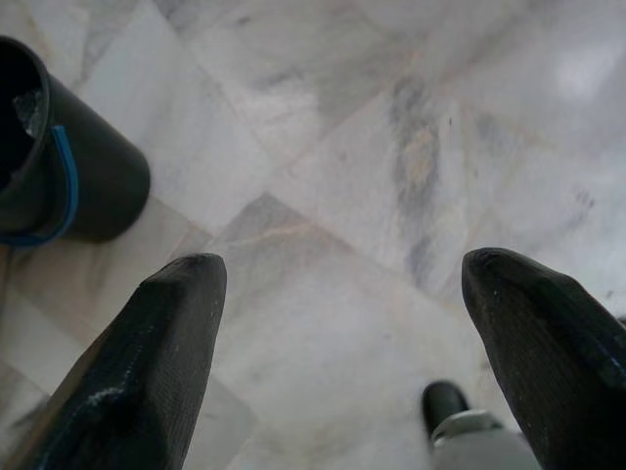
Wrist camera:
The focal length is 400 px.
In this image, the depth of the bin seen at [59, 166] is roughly 22.2 in.
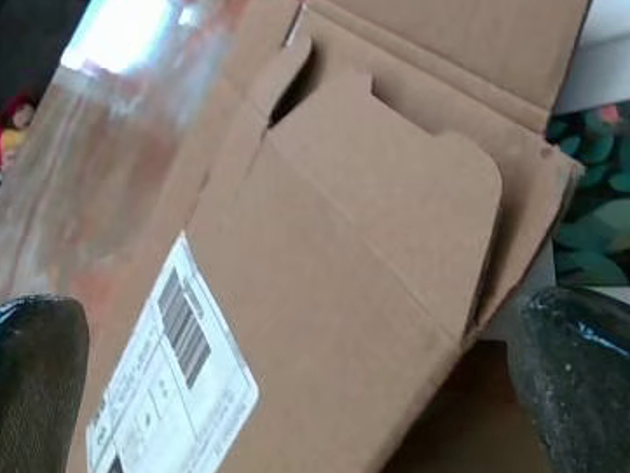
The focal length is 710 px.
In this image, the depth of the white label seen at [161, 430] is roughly 8.4 in.
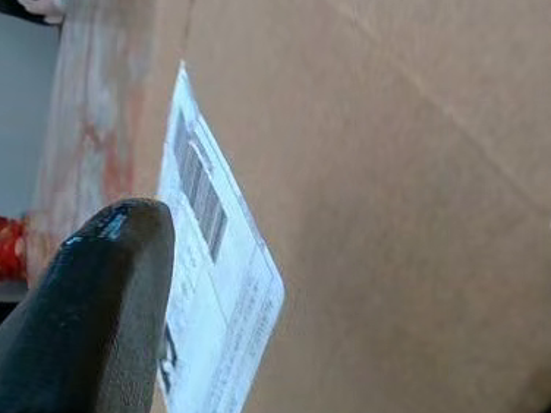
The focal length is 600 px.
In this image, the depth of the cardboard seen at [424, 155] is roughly 2.9 in.
